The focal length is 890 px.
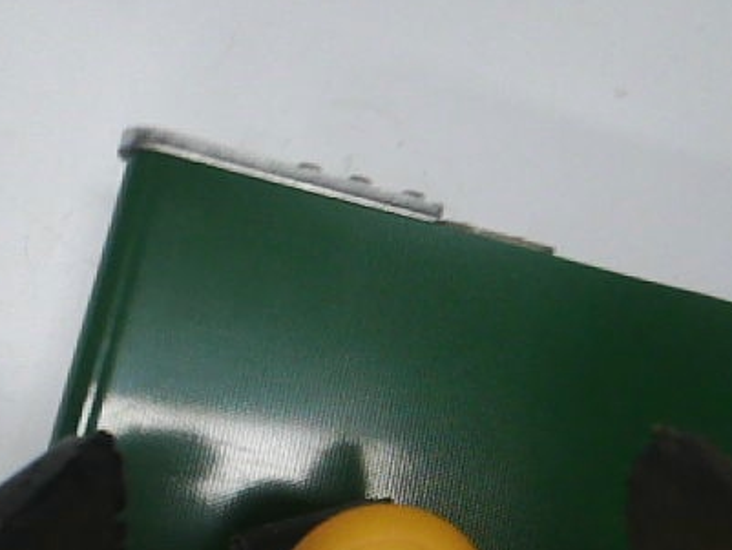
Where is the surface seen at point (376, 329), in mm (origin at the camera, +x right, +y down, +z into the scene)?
(3, 13, 219)

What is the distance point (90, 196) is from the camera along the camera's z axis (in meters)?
0.276

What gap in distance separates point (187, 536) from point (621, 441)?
4.33 inches

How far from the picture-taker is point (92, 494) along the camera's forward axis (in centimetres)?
11.2

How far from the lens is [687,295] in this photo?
23.8cm

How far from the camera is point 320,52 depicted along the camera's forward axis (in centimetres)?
30.3

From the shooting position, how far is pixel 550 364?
0.227 m

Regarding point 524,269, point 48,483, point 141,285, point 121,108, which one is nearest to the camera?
point 48,483

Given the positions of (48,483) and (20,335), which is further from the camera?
(20,335)

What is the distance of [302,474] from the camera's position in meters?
0.210

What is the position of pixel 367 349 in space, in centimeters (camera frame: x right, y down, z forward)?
(0.0, 1.8, 21.8)

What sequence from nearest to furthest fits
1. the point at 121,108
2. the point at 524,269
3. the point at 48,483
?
the point at 48,483 < the point at 524,269 < the point at 121,108

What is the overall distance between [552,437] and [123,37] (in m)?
0.182

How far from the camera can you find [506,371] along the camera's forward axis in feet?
0.737

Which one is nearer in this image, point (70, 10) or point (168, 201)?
point (168, 201)

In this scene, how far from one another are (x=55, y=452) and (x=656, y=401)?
167 mm

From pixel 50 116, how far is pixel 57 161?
0.015m

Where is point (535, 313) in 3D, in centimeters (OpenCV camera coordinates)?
(4.4, 1.0, 22.9)

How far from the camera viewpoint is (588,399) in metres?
0.228

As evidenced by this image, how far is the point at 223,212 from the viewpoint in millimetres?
215

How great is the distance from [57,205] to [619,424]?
0.175 meters

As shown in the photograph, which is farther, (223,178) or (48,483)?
(223,178)

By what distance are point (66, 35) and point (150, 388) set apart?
136mm
